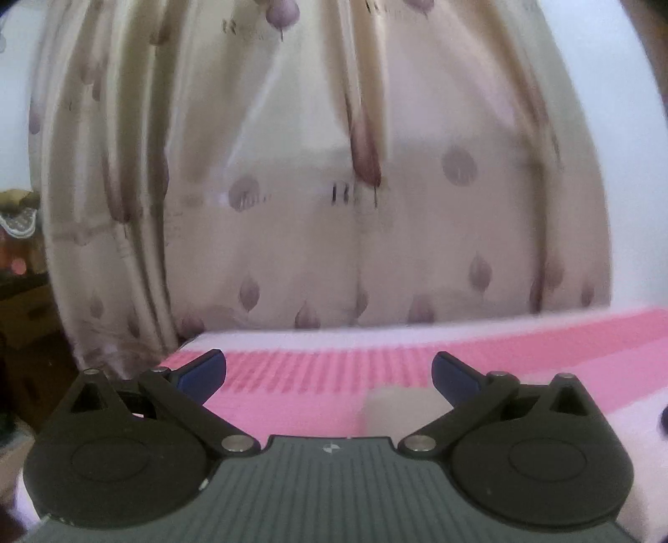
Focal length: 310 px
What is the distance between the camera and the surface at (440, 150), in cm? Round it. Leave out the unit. 55
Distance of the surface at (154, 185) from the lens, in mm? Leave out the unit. 541
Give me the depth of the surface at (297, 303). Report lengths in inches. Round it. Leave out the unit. 25
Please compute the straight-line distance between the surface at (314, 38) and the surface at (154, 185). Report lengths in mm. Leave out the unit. 445
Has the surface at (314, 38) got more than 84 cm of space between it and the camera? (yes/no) No
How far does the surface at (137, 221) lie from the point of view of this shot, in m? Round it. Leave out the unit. 0.55
